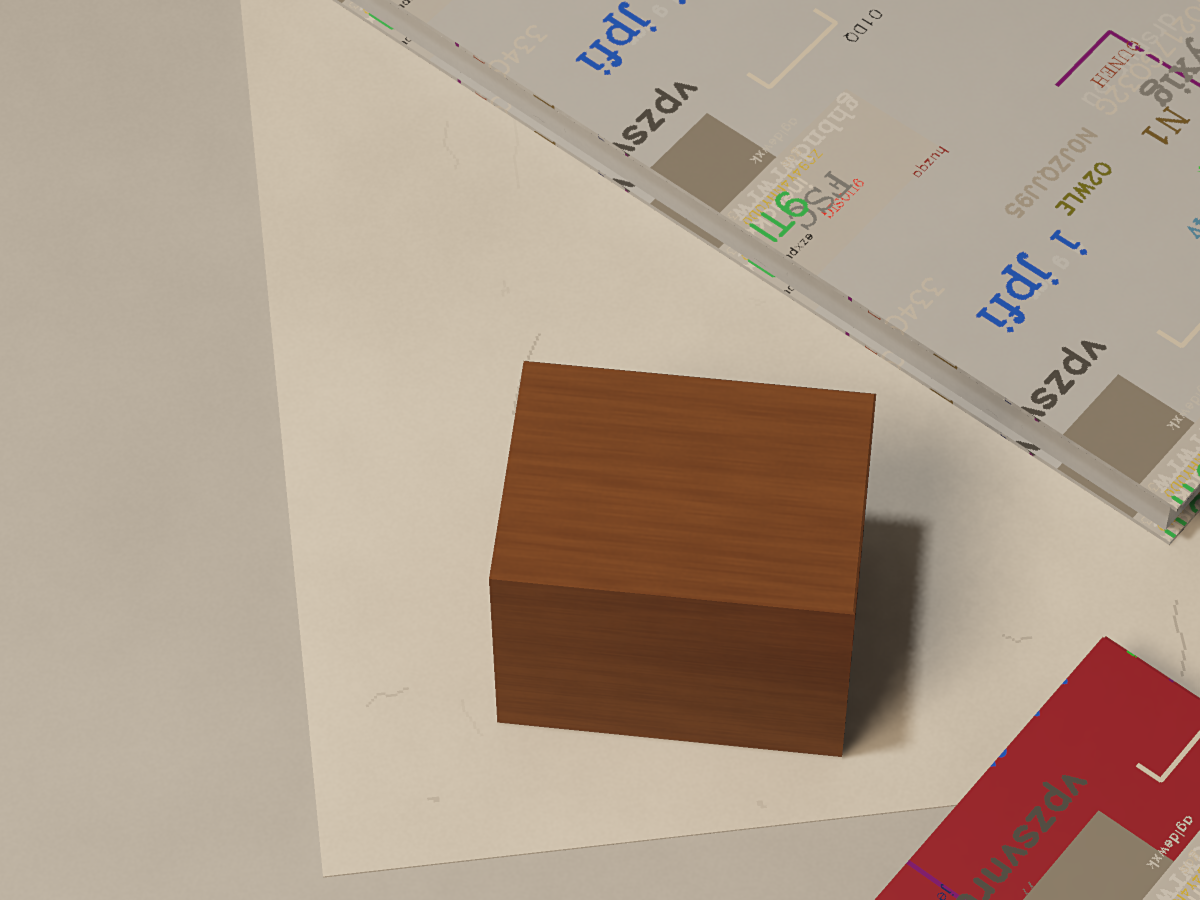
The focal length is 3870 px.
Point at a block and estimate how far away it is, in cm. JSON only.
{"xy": [680, 557], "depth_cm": 60.0}
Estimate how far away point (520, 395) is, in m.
0.617
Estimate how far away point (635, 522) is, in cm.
60.4
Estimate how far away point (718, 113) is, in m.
0.693
